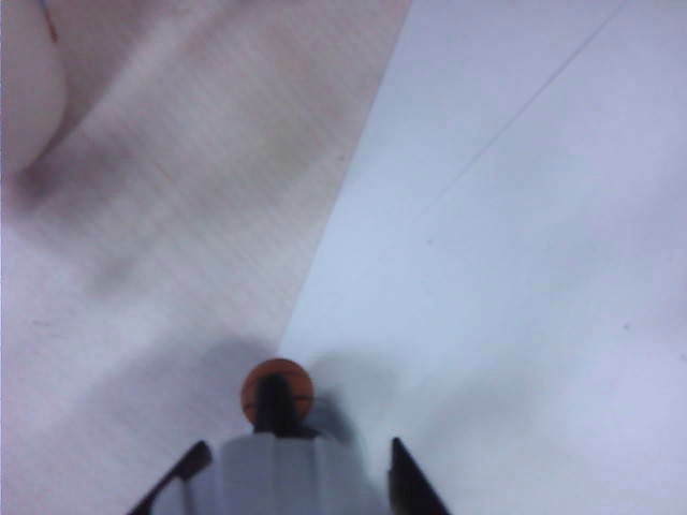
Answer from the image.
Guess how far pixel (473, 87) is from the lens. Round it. 5 in
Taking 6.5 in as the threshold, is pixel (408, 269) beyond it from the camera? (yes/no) no
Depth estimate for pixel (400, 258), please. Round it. 5 in
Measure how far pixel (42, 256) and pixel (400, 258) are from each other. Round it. 4 in
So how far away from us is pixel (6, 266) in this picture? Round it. 5 in
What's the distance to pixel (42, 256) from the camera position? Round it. 5 in
